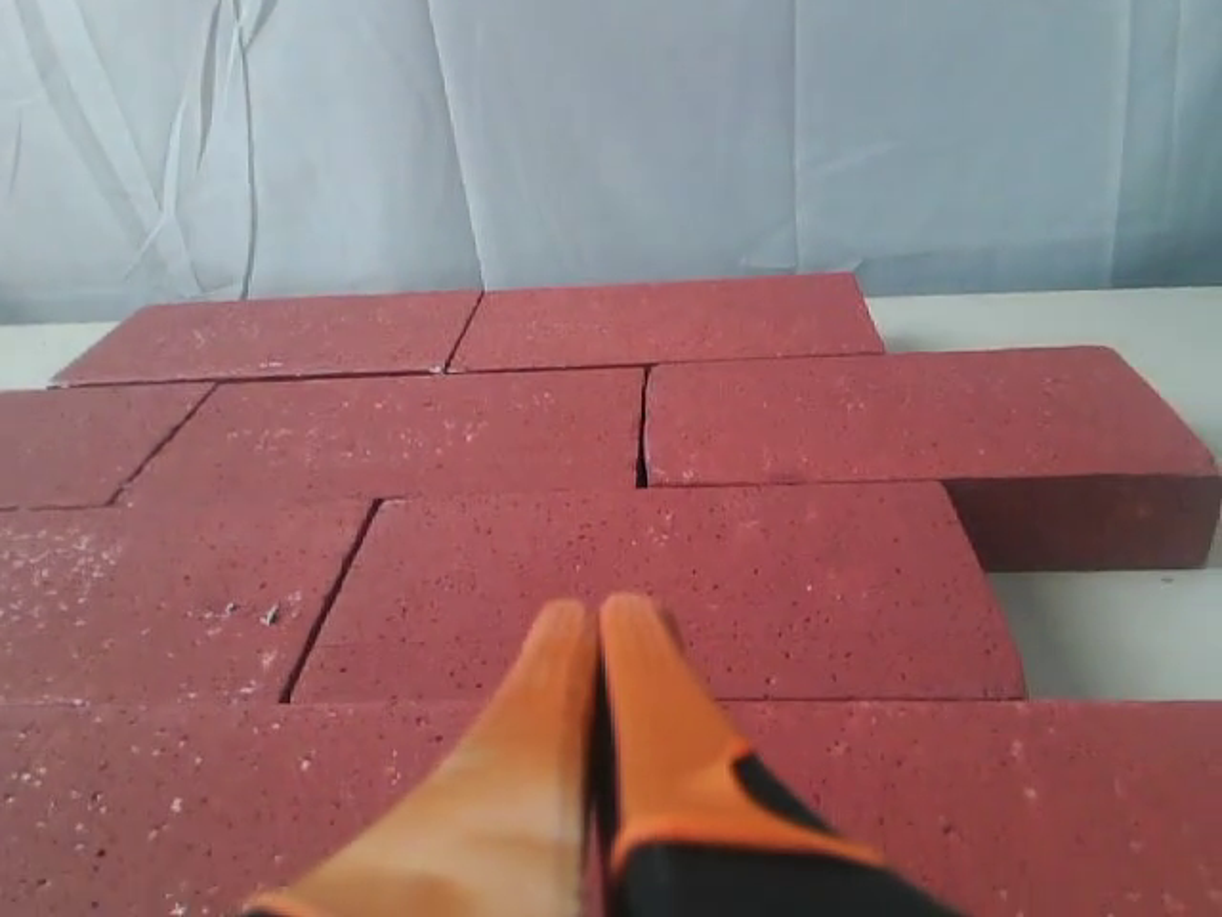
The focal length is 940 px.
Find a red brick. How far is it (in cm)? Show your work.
Position in the image: (760, 316)
Edge pixels: (467, 332), (867, 312)
Apparent span = sqrt((867 - 467)^2 + (332 - 312)^2) = 400 px
True span ≈ 23.1 cm
Distance from the camera = focal length * true span / apparent span = 940 * 23.1 / 400 = 54.3 cm
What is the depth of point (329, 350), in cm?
54.8
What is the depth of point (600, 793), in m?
0.101
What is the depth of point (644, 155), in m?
0.659
